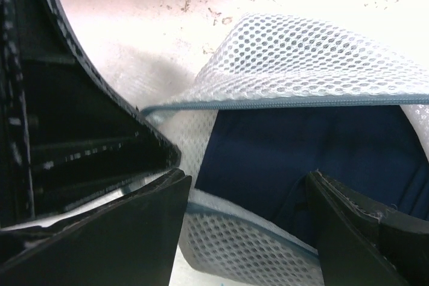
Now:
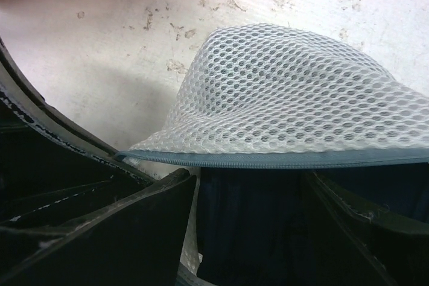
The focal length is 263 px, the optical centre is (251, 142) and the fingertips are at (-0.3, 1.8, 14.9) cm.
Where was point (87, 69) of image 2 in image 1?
[121, 43]
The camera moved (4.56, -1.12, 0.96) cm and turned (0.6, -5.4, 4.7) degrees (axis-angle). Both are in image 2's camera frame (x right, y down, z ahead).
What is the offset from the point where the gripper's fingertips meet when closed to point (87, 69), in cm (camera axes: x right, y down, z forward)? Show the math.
Same point in image 1: (121, 43)
Lens distortion: small
Corrected for the turn = (121, 43) rotated by (-0.6, 5.4, -4.7) degrees = (144, 60)
Parallax in x = 144 − 87 = 57 px
Pixels from centre = 144 − 251 = -107 px
Depth = (focal length × move right − pixels from centre × move ahead) ÷ parallax = (263 × 4.56 − (-107) × 0.96) ÷ 57 = (1199.28 − (-102.72)) ÷ 57 = 1302 ÷ 57 = 22.8 cm
Right of the camera ≈ -14.5 cm
Down from the camera ≈ -6.4 cm
Offset = (right, down, depth) − fingertips = (-14.5, -6.4, 22.8) − (-0.3, 1.8, 14.9) = (-14.2, -8.2, 7.9) cm
Would the fingertips close on that exact spot? no
